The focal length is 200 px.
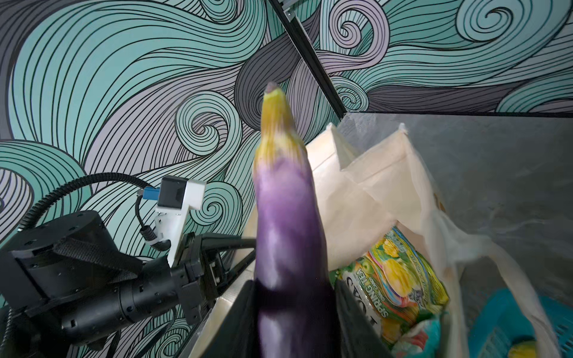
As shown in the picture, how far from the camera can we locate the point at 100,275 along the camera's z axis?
19.4 centimetres

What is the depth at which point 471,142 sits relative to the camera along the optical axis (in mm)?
441

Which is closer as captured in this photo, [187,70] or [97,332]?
[97,332]

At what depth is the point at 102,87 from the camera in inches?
16.10

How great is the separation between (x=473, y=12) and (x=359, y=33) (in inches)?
9.12

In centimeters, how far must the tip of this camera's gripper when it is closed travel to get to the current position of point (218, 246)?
17.9

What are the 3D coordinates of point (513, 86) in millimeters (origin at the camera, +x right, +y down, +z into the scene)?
(444, -170, 405)

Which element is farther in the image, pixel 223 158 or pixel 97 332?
pixel 223 158

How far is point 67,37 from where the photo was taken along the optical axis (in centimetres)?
36.7

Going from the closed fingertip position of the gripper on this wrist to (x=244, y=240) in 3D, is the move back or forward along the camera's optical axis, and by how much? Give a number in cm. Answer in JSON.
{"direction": "forward", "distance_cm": 17.5}

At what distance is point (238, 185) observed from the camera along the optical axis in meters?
0.635

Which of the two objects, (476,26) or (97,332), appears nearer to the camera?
(97,332)

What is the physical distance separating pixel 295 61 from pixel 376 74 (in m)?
0.254

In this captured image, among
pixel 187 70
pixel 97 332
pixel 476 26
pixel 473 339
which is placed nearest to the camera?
pixel 97 332

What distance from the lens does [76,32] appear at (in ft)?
1.222

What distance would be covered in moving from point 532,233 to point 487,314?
0.615ft

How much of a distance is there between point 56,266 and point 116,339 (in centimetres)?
18.0

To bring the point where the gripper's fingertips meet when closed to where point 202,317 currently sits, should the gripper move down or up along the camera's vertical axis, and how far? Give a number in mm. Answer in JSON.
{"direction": "down", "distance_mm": 91}

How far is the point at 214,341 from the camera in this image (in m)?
0.056

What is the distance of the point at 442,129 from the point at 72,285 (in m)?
0.676

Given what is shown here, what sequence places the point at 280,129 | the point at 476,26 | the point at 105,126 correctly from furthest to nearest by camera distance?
1. the point at 105,126
2. the point at 476,26
3. the point at 280,129

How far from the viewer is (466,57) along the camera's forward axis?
41.8 cm

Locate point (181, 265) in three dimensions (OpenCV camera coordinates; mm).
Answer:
(-117, 87, 207)

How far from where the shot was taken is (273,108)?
93 mm

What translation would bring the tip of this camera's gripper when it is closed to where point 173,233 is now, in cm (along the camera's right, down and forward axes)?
(-14.1, 1.3, 14.0)

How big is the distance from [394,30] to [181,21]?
49.1 centimetres

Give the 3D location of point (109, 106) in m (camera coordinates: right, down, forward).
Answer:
(-0.389, -0.136, 0.421)
